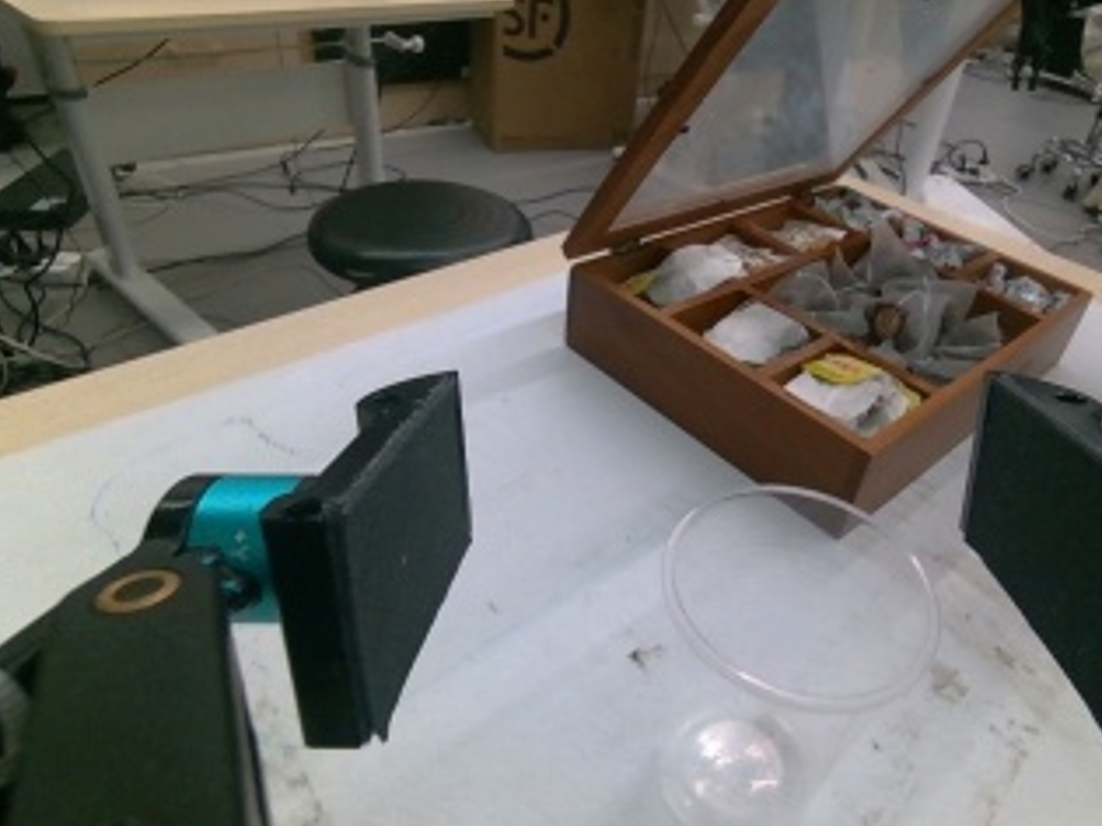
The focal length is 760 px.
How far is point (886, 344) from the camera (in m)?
0.40
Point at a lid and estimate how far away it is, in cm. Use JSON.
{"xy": [806, 71], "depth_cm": 36.7}
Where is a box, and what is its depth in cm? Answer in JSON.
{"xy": [554, 54], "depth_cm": 250.0}
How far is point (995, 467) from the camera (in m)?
0.10
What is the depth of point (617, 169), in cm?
35.8
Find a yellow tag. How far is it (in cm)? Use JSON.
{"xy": [837, 369], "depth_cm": 35.6}
